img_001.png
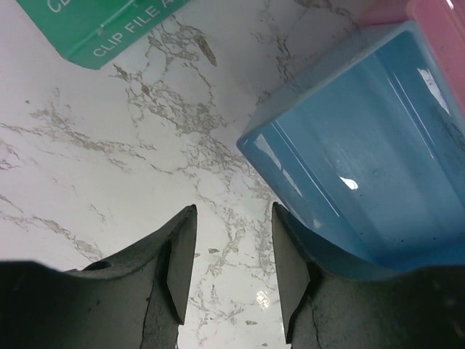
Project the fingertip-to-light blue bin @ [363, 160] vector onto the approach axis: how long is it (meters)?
Approx. 0.044 meters.
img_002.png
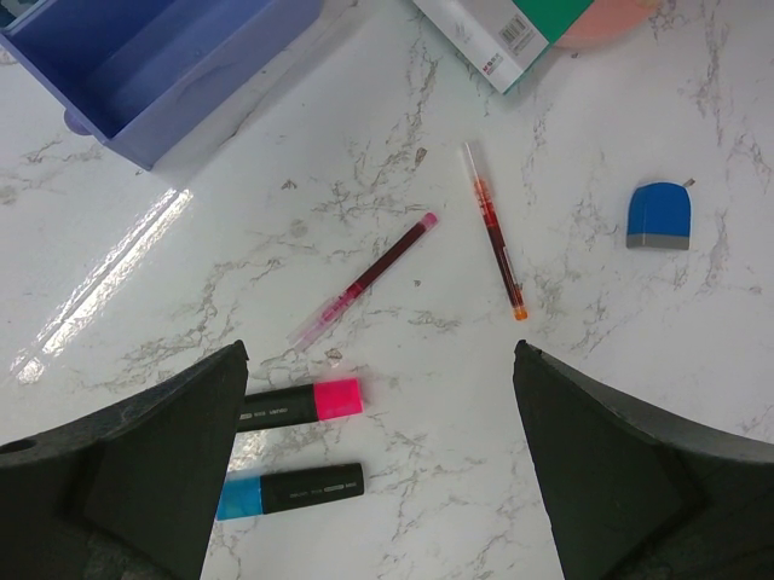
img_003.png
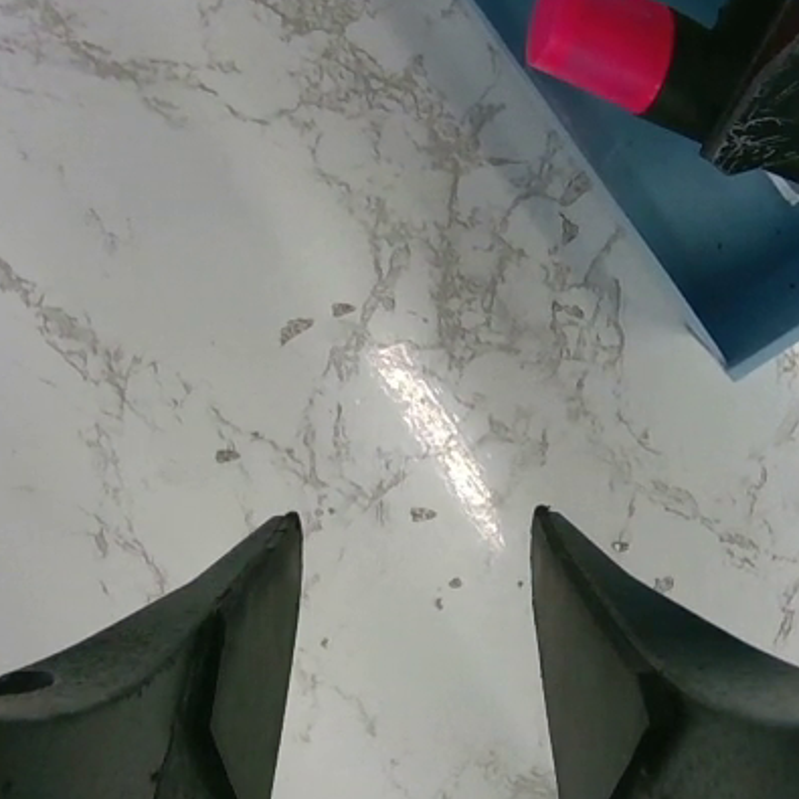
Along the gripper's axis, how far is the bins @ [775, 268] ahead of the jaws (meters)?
Approx. 0.144 meters.
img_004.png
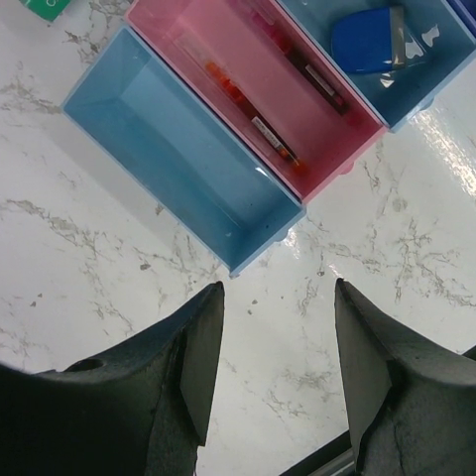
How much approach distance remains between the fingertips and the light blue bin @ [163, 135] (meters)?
Approx. 0.198 meters.
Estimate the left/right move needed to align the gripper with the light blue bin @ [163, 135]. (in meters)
0.099 meters left.
